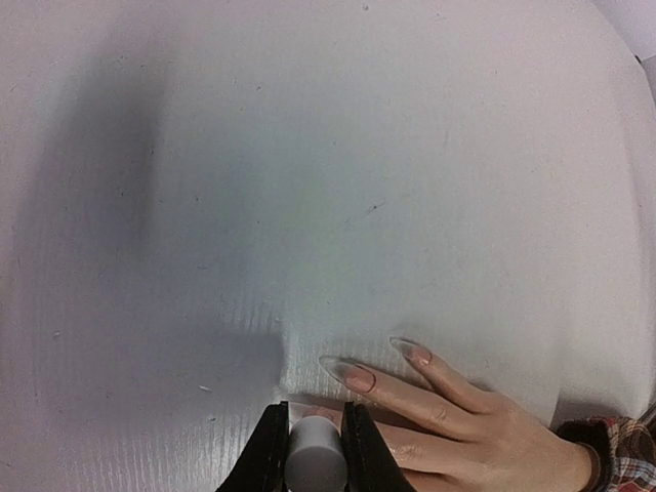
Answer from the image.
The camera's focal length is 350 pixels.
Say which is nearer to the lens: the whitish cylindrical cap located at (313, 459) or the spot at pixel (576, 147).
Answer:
the whitish cylindrical cap located at (313, 459)
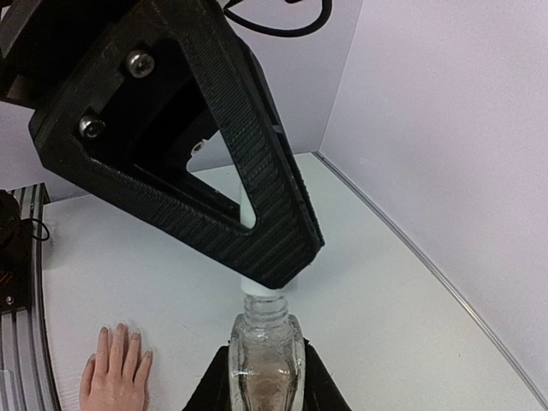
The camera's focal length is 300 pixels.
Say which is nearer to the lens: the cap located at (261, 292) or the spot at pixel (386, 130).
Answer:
the cap located at (261, 292)
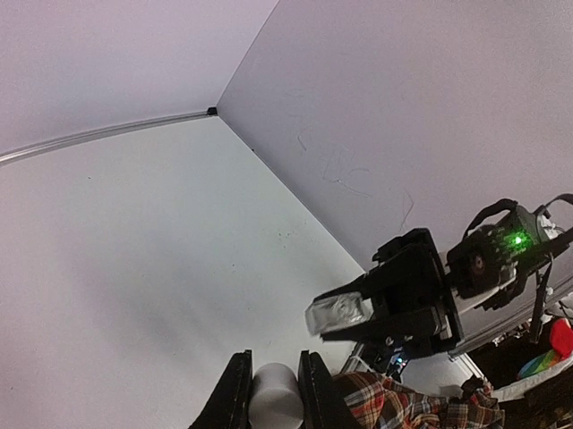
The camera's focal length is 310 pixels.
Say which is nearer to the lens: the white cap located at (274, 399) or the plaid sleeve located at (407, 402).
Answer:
the white cap
